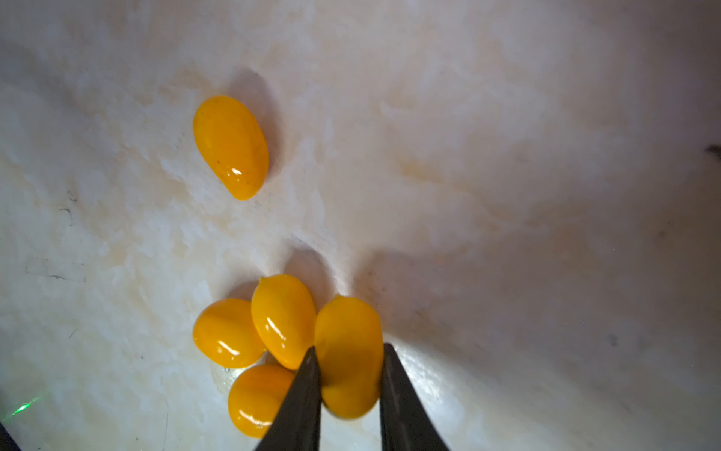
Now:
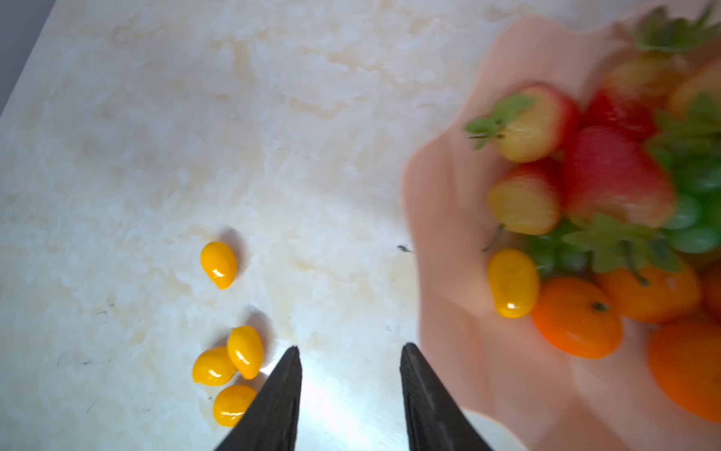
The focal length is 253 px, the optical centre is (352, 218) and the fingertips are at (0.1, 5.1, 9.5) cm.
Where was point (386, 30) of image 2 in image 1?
out of view
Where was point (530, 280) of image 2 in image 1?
out of view
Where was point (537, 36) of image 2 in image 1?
out of view
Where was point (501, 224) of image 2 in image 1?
out of view
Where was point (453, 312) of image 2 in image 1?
out of view
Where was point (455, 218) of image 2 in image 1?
out of view
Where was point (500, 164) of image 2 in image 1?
out of view
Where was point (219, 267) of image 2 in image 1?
[235, 158]
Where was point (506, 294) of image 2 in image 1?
out of view
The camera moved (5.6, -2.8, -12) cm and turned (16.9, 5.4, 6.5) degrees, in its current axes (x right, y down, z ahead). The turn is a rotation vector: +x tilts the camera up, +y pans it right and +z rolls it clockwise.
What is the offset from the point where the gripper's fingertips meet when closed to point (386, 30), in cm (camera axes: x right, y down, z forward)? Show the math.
Same point in image 1: out of view, so can't triangulate
Depth by eye ≈ 23.5 cm
Right of the camera ≈ 3.2 cm
Down from the camera ≈ -16.3 cm
From the fingertips = (right, down, depth) − fingertips = (3.2, -16.3, 23.5) − (0.1, 5.1, 9.5) = (3.1, -21.4, 14.0) cm
If I closed now, would that point be between the fingertips? no
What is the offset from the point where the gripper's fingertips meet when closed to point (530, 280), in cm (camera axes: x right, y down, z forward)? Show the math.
Same point in image 1: out of view, so can't triangulate
Depth by eye ≈ 15.3 cm
Right of the camera ≈ 10.8 cm
Down from the camera ≈ 3.5 cm
From the fingertips = (right, down, depth) − fingertips = (10.8, 3.5, 15.3) − (0.1, 5.1, 9.5) = (10.7, -1.6, 5.8) cm
If I closed now, would that point be between the fingertips? no
